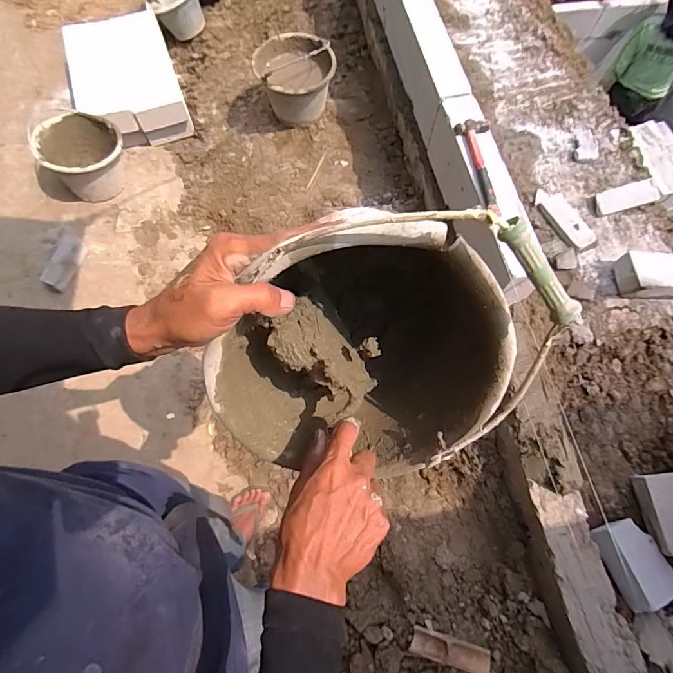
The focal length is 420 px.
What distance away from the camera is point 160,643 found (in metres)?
0.32

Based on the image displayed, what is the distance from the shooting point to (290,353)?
1.290 ft

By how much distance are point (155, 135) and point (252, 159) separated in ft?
1.34

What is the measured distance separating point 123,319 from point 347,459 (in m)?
0.22

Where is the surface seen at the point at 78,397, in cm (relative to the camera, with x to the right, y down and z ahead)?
(-78.9, 18.8, 128.5)

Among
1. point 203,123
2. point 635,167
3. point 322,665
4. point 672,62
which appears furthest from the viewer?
point 672,62

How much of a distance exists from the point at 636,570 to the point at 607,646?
23.1 cm

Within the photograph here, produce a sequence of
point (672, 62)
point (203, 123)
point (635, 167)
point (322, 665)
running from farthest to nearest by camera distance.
point (672, 62) > point (203, 123) > point (635, 167) > point (322, 665)

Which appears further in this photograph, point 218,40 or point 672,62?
point 672,62

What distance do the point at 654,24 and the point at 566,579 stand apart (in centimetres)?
245.9

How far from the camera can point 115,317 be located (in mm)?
330

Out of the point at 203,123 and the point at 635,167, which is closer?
the point at 635,167

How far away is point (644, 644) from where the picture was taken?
3.040 ft

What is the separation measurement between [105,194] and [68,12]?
3.137ft

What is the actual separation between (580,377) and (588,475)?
27.2cm

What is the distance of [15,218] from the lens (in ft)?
4.75

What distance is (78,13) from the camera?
178.8 centimetres

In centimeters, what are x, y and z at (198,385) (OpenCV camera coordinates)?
(-44.9, 16.0, 136.7)

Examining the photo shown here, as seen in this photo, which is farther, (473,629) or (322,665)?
(473,629)

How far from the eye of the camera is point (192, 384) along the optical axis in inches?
53.90

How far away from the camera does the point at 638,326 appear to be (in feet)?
3.71

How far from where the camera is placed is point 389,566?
113.6 cm

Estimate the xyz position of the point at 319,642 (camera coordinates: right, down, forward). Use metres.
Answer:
(-0.013, 0.226, 0.308)
